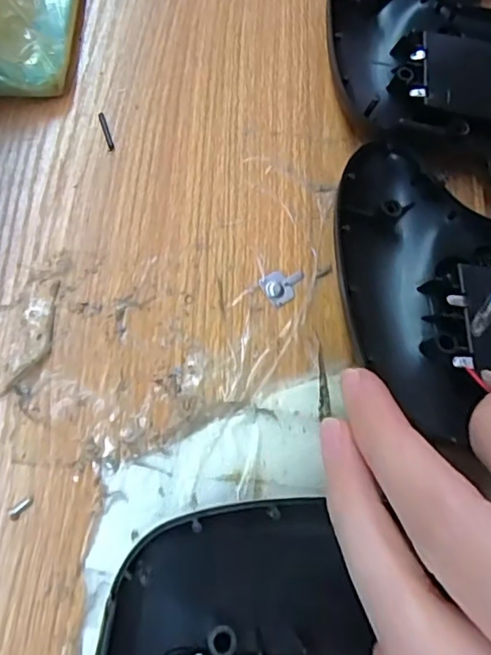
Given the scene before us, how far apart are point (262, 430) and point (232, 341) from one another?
2.5cm

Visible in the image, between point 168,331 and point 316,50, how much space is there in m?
0.12

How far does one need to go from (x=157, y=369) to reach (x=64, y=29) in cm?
12.3

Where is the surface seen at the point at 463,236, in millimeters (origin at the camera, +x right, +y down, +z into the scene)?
(68, -31, 178)

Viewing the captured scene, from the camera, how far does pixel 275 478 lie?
16.6 cm

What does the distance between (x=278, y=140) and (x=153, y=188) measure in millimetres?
49

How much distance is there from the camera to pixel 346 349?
17.6 cm

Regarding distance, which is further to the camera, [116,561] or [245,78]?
[245,78]

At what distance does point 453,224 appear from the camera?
6.97 inches

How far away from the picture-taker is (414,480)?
0.12m

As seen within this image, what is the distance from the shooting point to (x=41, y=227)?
0.17 metres

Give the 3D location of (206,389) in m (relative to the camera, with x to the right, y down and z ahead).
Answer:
(-0.012, 0.015, 0.167)

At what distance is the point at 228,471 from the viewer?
164 millimetres

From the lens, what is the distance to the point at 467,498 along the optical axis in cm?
12.1

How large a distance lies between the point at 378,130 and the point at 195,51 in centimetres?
7.6

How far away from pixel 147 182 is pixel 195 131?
2.7 cm

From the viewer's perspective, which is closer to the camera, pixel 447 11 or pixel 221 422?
pixel 221 422

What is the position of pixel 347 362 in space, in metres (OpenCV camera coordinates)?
(0.029, 0.007, 0.175)

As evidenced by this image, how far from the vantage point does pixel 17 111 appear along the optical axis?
0.17 meters

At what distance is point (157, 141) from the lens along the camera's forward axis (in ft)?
0.58

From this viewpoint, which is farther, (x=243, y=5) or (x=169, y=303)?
(x=243, y=5)
